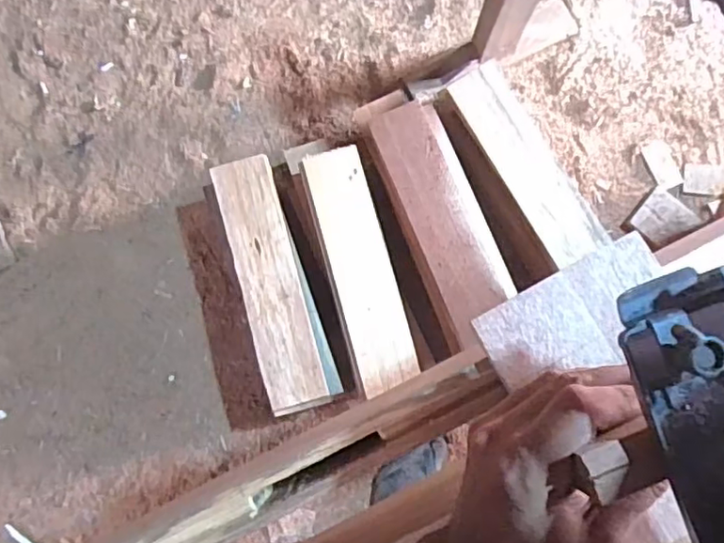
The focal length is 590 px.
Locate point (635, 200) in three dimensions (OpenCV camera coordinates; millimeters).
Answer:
(594, -154, 1288)

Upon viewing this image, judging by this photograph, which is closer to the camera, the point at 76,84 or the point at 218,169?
the point at 218,169

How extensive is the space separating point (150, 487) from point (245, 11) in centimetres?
105.5

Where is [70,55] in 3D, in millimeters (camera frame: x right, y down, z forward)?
(-622, -461, 1265)

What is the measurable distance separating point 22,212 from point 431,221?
2.790 ft

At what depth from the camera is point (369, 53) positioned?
1317mm

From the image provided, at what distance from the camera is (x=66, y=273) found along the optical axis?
1.262 m

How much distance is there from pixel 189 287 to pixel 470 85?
72.4 cm

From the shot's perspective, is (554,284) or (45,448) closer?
(554,284)

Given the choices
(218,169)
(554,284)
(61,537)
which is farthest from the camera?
(61,537)

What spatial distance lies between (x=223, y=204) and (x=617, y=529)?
3.066ft

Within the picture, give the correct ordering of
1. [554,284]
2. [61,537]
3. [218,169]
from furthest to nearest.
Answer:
[61,537] → [218,169] → [554,284]

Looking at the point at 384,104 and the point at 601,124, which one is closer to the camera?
the point at 384,104

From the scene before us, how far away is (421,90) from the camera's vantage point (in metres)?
1.323

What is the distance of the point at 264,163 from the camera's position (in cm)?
112.4

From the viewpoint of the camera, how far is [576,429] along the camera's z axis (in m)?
0.262

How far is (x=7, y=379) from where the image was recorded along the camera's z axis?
4.170ft

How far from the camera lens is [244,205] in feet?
3.624

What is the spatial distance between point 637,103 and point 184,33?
39.64 inches

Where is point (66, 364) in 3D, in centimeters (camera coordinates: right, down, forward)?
(-63.0, 19.9, 126.2)

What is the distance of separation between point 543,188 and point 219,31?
77.4 cm

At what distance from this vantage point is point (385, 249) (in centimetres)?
111.8

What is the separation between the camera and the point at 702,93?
1302mm
